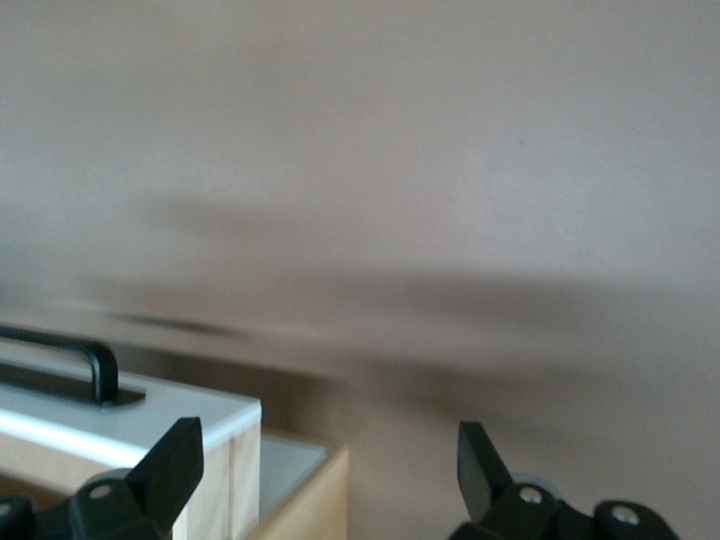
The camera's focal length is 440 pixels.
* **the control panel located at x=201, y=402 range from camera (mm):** can't see any control panel
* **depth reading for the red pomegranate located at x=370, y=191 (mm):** no red pomegranate visible
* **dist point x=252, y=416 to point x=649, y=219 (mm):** 282
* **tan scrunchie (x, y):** not visible
